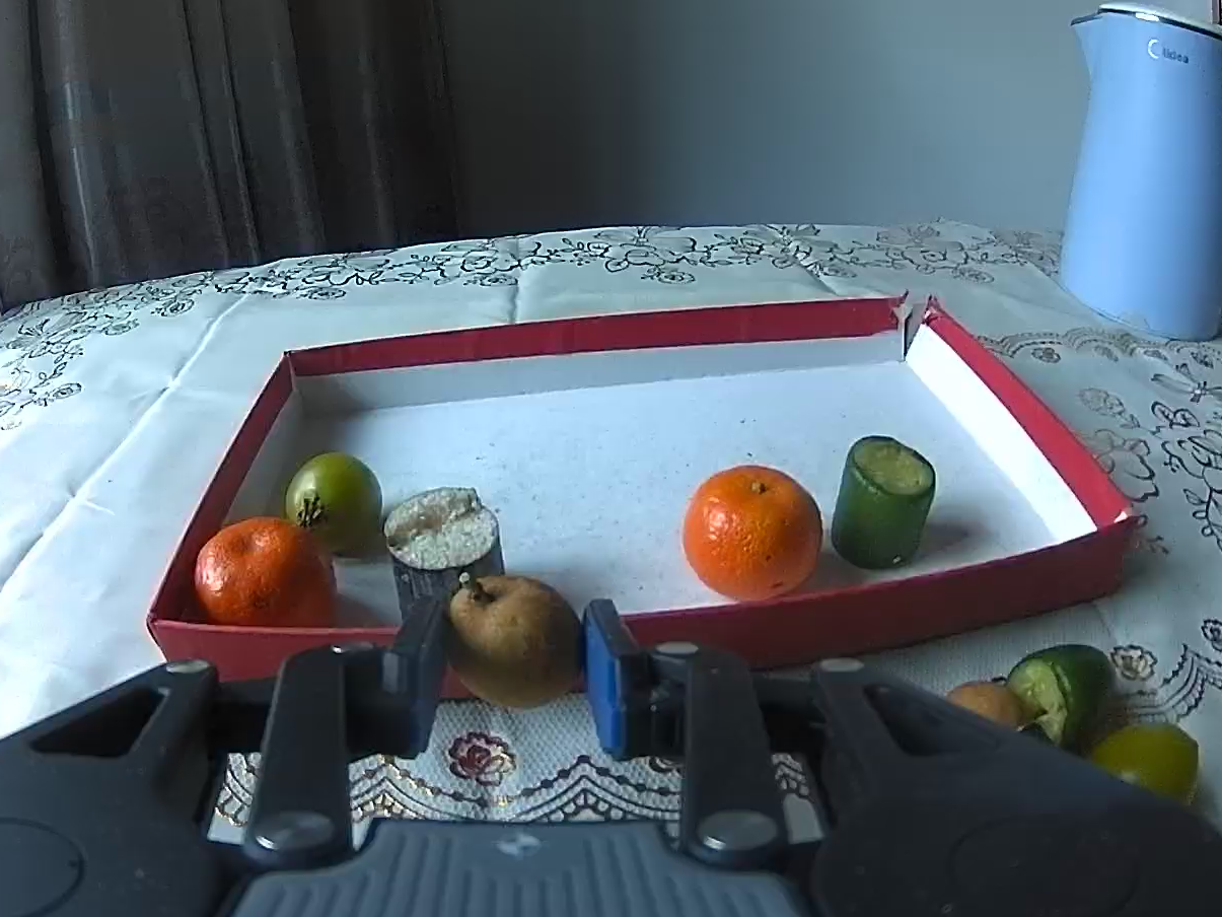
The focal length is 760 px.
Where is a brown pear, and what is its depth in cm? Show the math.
Location: (512, 639)
Endpoints: (514, 576), (514, 708)
Size in pixels = 708 - 576 = 132 px
Real size ≈ 2.6 cm
Distance from the camera = focal length × real size / size in pixels = 760 × 2.6 / 132 = 15.0 cm
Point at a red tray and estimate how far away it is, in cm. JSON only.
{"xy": [843, 636], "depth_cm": 19.1}
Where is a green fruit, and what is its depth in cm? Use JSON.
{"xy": [334, 487], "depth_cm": 24.9}
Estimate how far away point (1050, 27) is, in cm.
72.0
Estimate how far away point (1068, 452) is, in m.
0.228
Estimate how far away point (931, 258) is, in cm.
51.5
